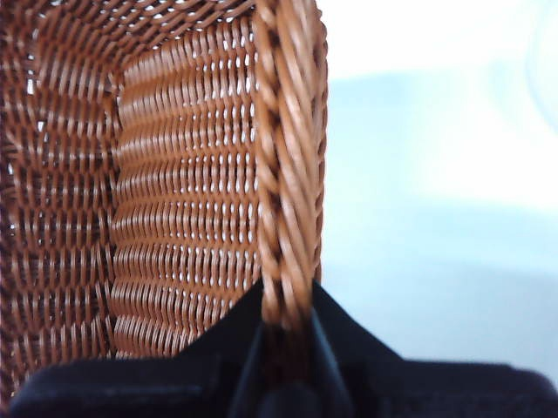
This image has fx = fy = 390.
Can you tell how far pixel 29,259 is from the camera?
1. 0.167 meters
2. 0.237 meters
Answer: 2.
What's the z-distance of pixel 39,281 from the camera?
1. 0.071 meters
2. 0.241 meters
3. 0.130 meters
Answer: 2.
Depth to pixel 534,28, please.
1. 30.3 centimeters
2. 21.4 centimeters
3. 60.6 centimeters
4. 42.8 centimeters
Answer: 1.
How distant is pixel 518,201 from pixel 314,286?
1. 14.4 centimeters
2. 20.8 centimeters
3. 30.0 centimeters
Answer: 2.
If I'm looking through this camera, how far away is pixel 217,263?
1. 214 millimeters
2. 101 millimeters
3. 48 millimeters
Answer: 1.
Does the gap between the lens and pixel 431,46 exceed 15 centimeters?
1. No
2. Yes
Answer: 2.
